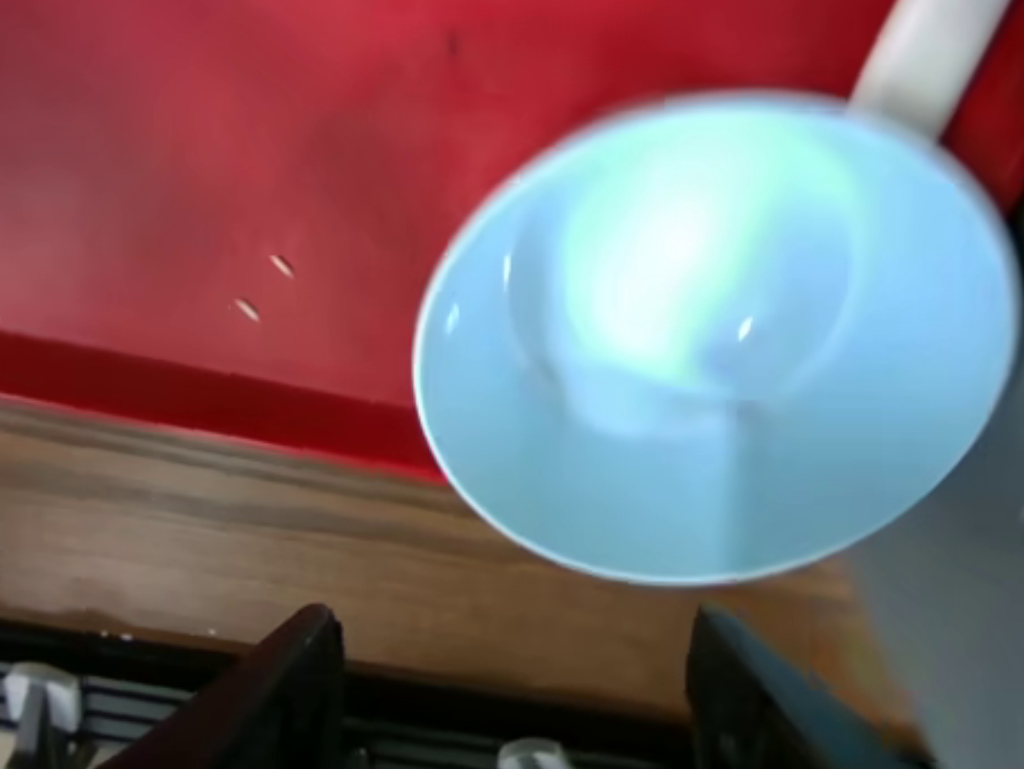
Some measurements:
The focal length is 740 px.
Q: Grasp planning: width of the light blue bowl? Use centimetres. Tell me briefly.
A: 11.7 cm or so.
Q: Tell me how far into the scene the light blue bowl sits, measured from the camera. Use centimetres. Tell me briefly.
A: 19.3 cm.
